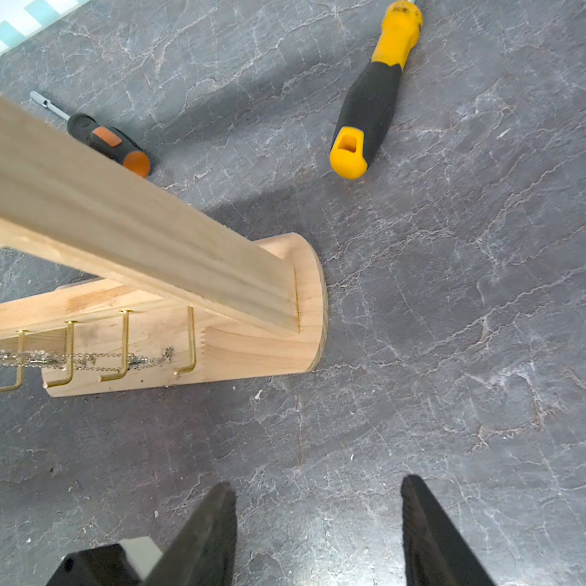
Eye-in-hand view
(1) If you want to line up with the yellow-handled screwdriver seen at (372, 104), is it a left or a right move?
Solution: Easy: right.
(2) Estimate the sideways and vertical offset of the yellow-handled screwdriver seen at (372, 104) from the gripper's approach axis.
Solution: It's 3.4 centimetres to the right and 9.5 centimetres up.
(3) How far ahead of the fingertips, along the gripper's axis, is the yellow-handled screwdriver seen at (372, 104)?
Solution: Roughly 19.6 centimetres ahead of the tips.
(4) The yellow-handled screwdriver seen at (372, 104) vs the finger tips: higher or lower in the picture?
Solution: In the picture, the yellow-handled screwdriver seen at (372, 104) appears higher than the finger tips.
